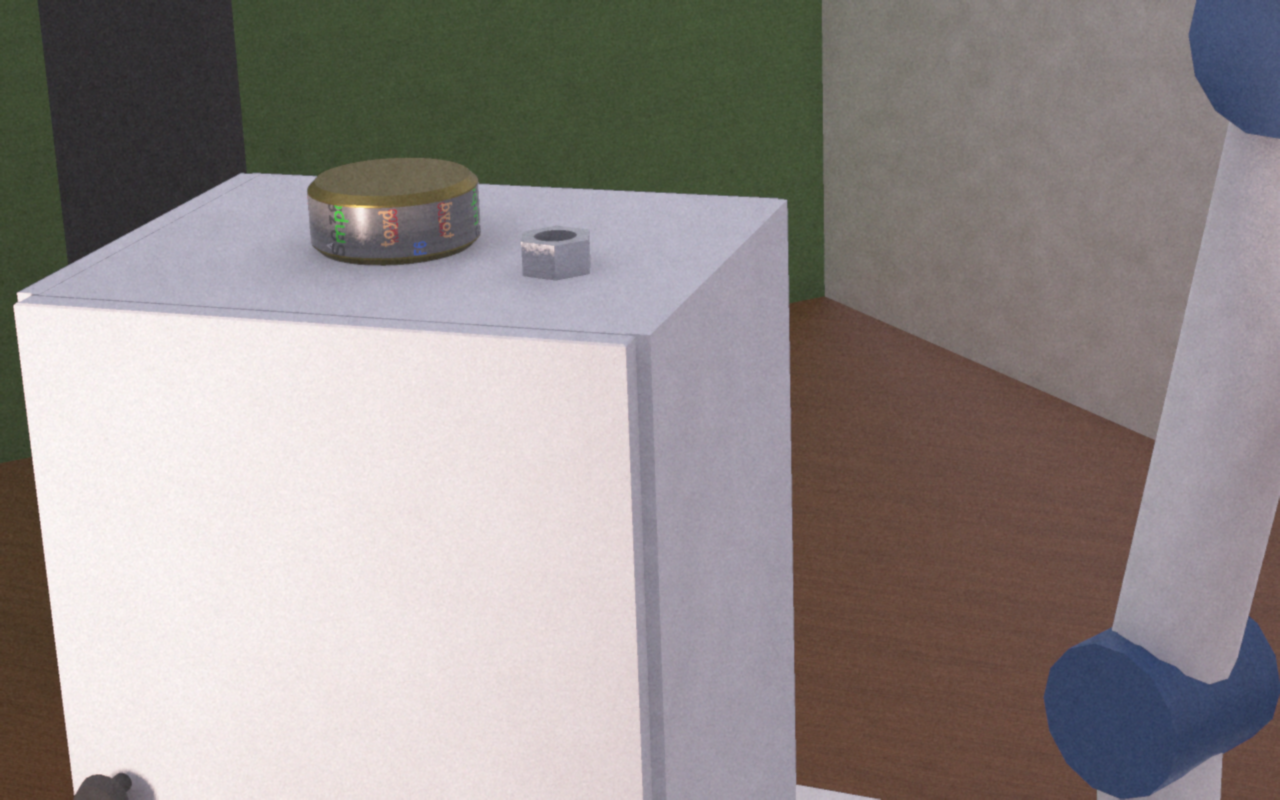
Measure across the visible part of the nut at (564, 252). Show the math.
Actual span ≈ 3.2 cm
Edges: (522, 254), (589, 251)
Span in the image = √((589 - 522)² + (254 - 251)²) = 67 px
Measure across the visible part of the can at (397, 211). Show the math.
Actual span ≈ 8.3 cm
Edges: (309, 217), (479, 206)
Span in the image = √((479 - 309)² + (217 - 206)²) = 170 px
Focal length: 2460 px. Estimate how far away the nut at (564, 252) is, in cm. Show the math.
Distance = focal length × actual span / span in the image = 2460 × 3.2 / 67 = 117.5 cm
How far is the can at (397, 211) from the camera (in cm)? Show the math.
Distance = focal length × actual span / span in the image = 2460 × 8.3 / 170 = 120.1 cm
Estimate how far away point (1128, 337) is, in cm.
470.0
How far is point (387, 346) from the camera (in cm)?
110.3
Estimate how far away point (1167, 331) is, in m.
4.59
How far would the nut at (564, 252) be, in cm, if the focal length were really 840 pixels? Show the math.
Distance = focal length × actual span / span in the image = 840 × 3.2 / 67 = 40.1 cm
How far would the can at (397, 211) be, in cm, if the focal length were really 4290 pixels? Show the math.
Distance = focal length × actual span / span in the image = 4290 × 8.3 / 170 = 209.5 cm
